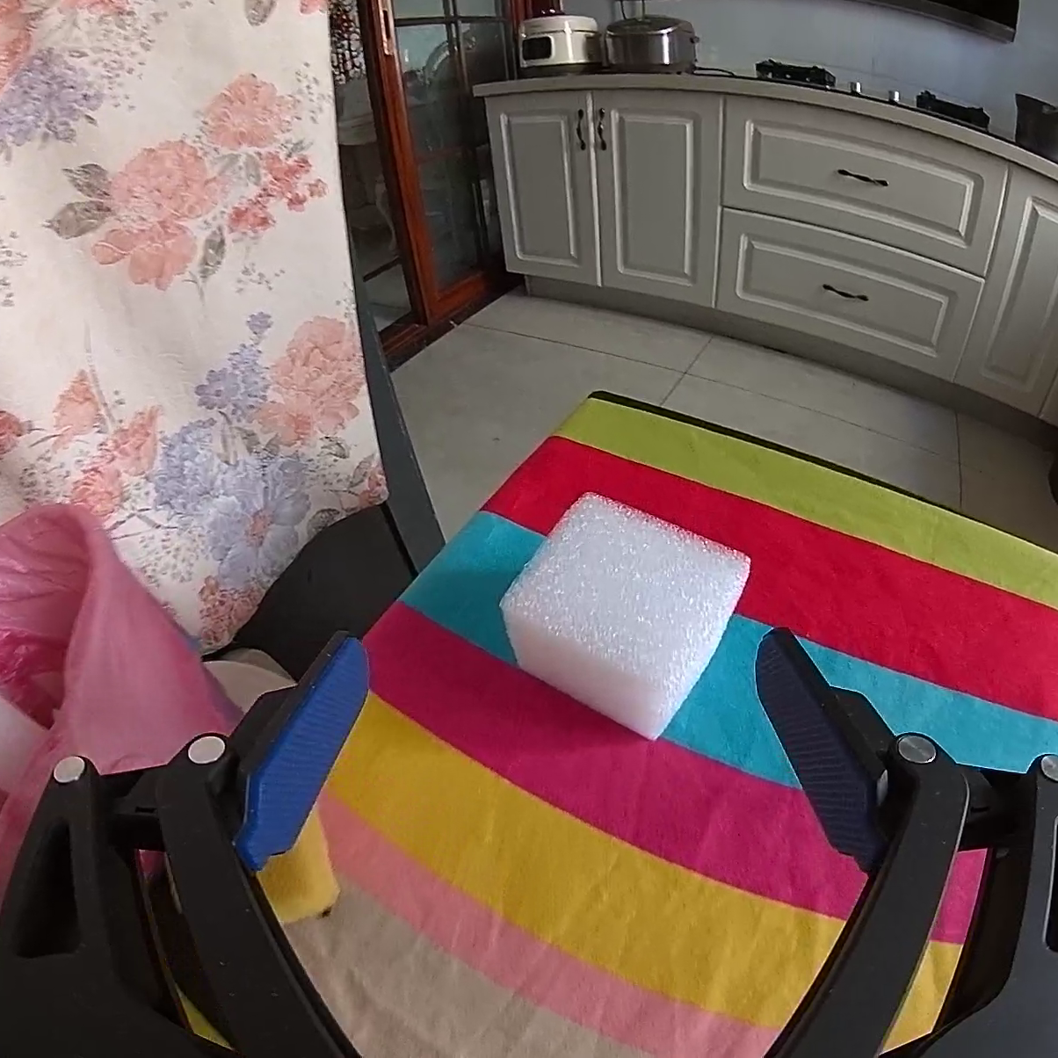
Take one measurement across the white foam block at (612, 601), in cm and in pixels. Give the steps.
True size ≈ 7.0 cm
Edges: (533, 558), (711, 655)
Size in the image = √((711 − 533)² + (655 − 558)²) = 203 px
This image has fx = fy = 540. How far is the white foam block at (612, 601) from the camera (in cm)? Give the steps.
Depth = focal length × true size ÷ size in the image = 540 × 7.0 ÷ 203 = 18.6 cm
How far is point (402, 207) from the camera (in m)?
1.499
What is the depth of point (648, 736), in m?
0.186
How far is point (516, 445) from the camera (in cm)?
129.1
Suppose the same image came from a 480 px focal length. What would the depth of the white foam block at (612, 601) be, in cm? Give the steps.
Depth = focal length × true size ÷ size in the image = 480 × 7.0 ÷ 203 = 16.6 cm
